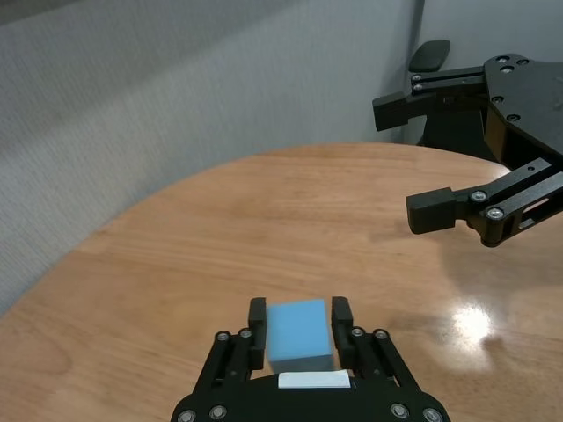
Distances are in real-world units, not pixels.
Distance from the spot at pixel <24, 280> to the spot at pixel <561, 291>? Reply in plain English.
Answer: It's about 18.8 in.
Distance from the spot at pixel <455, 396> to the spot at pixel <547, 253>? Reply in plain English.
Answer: It's about 5.8 in.
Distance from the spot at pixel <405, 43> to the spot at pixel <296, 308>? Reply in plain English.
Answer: It's about 46.9 in.
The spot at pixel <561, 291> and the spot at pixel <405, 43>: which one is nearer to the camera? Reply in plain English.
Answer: The spot at pixel <561, 291> is in front.
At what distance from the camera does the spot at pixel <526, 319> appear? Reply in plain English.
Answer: About 9.4 in from the camera.
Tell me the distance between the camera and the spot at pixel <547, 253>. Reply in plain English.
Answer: Around 10.8 in.
